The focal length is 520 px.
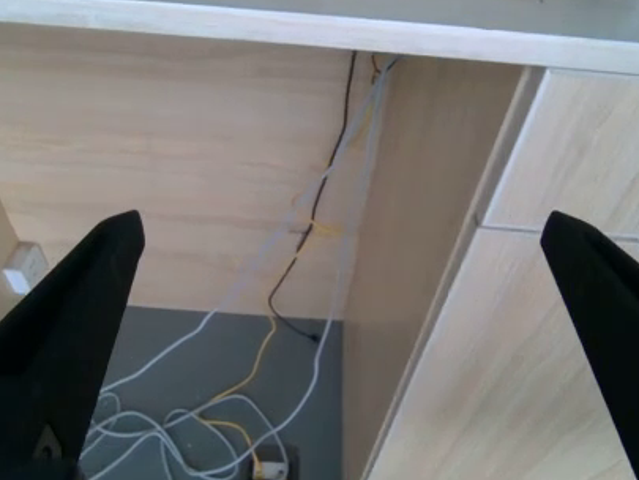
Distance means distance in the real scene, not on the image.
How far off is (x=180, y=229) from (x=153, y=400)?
382 mm

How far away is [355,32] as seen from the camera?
26.7 cm

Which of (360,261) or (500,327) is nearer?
(500,327)

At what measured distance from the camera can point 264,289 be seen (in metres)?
1.252

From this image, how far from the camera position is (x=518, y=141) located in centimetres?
31.9

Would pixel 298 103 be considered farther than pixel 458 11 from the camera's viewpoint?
Yes

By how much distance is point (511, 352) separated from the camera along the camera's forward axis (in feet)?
1.593

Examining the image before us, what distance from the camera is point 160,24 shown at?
10.56 inches

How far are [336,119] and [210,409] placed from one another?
67.9 cm

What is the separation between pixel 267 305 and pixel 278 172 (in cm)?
41.3

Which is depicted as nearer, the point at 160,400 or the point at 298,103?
the point at 298,103

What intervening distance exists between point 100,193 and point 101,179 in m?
0.041

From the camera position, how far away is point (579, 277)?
0.117 m

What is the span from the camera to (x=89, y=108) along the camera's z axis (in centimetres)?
92.0

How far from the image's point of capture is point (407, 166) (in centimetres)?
65.6

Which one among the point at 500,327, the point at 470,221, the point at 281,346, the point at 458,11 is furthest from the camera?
the point at 281,346

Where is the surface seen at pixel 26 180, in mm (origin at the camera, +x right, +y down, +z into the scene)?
(-578, -116, 1048)

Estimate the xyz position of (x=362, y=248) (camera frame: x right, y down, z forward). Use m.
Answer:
(0.083, 0.019, 1.016)

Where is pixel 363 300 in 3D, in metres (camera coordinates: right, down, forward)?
(0.081, 0.111, 0.951)

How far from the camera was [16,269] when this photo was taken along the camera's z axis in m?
1.099

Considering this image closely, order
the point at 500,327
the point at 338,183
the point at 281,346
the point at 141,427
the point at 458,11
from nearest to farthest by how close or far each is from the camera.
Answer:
the point at 458,11, the point at 500,327, the point at 338,183, the point at 141,427, the point at 281,346

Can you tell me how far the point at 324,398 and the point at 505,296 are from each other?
83.6 cm

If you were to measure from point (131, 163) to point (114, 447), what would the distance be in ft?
1.929
